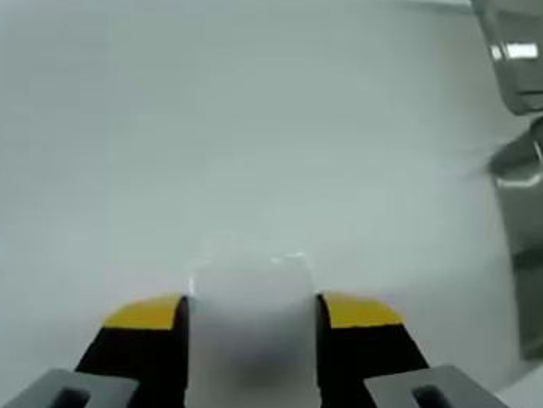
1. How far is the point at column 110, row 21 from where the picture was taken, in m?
0.165 m
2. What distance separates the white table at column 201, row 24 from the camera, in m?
0.166 m
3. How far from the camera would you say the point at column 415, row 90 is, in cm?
16.0 cm
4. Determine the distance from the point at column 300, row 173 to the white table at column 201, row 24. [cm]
10.3 cm
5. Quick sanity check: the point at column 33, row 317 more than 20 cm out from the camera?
no
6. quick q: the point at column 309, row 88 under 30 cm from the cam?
yes
